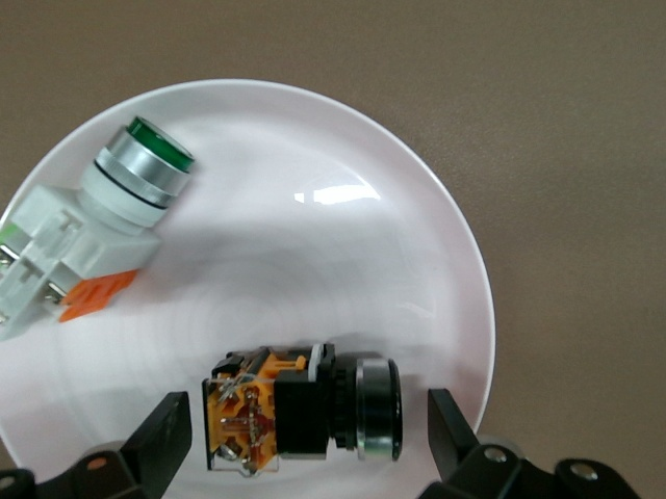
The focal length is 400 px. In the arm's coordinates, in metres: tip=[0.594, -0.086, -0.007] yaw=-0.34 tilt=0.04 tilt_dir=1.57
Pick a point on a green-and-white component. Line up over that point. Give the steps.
Green-and-white component: at (87, 251)
Where the gripper would land: (308, 397)
Error right in the picture ~ -0.065 m
Error up in the picture ~ 0.063 m
Picture right, in the arm's axes = (cos(yaw), sin(yaw)) = (cos(-0.34), sin(-0.34)) = (0.943, -0.333)
Picture up, in the arm's axes = (-sin(yaw), cos(yaw)) = (0.333, 0.943)
Move = error right * picture right + error up * picture up = -0.065 * (0.943, -0.333) + 0.063 * (0.333, 0.943) = (-0.040, 0.081) m
Goal = tip + move = (0.594, -0.086) + (-0.040, 0.081) = (0.554, -0.005) m
Length of the move = sqrt((-0.040)**2 + 0.081**2) = 0.090 m
Lined up to begin with (within 0.02 m)? 0.090 >= 0.02, so no
